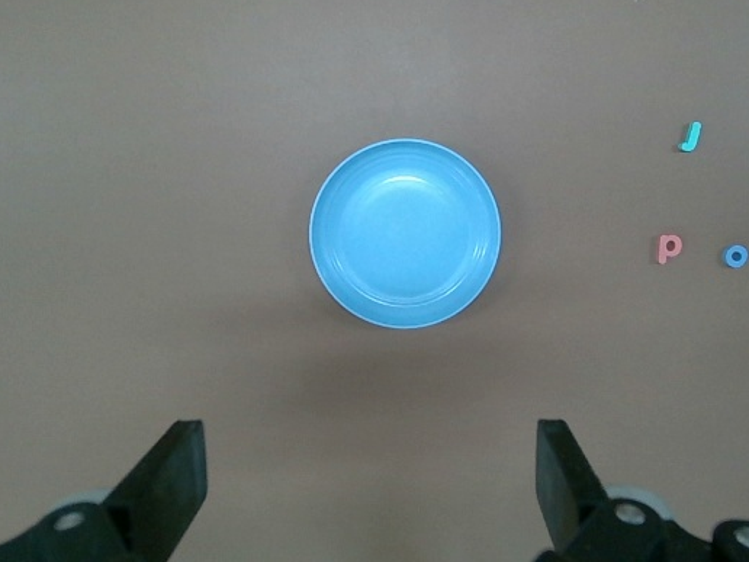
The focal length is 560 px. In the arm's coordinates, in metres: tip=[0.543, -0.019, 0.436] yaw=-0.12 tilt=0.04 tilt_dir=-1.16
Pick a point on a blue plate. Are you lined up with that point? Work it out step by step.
Blue plate: pixel (405, 220)
Where the gripper would land: (389, 226)
Offset right in the image ≈ 0.017 m
Offset up in the image ≈ 0.007 m
Image right, in the arm's axes = (cos(yaw), sin(yaw)) = (cos(-0.12), sin(-0.12)) = (0.993, -0.120)
Image up, in the arm's axes = (-sin(yaw), cos(yaw)) = (0.120, 0.993)
Move = offset right * image right + offset up * image up = 0.017 * (0.993, -0.120) + 0.007 * (0.120, 0.993) = (0.018, 0.005) m
New position = tip + move = (0.543, -0.019) + (0.018, 0.005) = (0.561, -0.014) m
Length of the move = sqrt(0.018^2 + 0.005^2) = 0.019 m
Lined up (within 0.02 m)? 0.019 < 0.02, so yes
